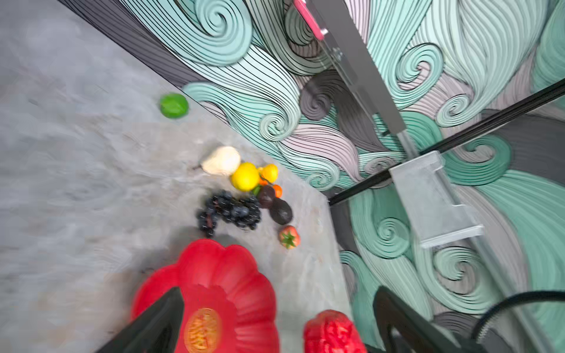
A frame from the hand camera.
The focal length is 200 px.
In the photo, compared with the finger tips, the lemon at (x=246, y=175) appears higher.
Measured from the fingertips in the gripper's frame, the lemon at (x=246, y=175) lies 3.3 inches to the left, 5.2 inches down and 15.5 inches forward.
